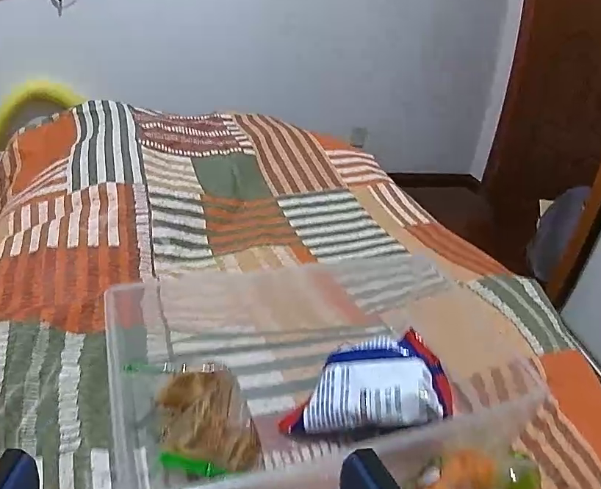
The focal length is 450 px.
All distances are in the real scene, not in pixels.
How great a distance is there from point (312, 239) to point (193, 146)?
0.868 ft

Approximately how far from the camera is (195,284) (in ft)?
1.010

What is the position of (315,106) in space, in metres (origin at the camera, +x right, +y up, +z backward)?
(0.081, 0.568, -1.811)

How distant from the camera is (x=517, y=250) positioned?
6.544ft

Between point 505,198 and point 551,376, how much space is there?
2119 millimetres

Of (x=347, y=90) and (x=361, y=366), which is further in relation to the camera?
(x=347, y=90)

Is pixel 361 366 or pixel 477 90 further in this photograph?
pixel 477 90

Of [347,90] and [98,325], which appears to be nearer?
[98,325]

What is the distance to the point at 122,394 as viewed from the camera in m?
0.208

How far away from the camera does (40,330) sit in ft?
1.018

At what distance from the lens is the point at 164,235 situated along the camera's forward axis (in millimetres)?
540

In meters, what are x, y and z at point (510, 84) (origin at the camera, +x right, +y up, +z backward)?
(1.130, 0.866, -2.087)

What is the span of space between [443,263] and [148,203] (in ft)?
1.238

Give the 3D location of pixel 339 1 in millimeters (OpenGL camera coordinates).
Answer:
(204, 956, -1596)

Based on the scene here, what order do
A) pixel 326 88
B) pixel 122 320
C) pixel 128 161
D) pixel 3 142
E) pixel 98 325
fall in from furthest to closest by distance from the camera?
pixel 326 88, pixel 3 142, pixel 128 161, pixel 98 325, pixel 122 320

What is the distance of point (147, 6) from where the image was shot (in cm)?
129.4

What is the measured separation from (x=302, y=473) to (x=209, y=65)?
155.3 cm

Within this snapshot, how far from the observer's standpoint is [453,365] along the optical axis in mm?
356

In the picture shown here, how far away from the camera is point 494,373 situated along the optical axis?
35.0 centimetres

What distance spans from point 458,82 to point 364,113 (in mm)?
590

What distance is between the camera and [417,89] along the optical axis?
78.72 inches

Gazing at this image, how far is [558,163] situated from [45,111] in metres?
2.167

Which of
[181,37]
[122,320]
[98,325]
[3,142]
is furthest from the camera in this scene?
[181,37]
